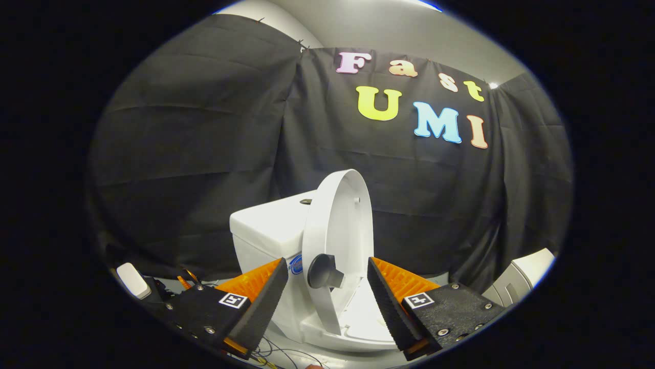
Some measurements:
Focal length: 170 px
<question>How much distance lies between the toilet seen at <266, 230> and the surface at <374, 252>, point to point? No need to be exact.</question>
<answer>101 cm</answer>
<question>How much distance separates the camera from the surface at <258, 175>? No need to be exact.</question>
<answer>94 cm</answer>
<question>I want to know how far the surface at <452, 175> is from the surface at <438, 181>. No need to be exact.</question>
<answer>13 cm</answer>
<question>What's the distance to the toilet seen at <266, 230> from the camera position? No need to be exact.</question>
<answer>22 cm</answer>
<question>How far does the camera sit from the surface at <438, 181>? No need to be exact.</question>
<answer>92 cm</answer>
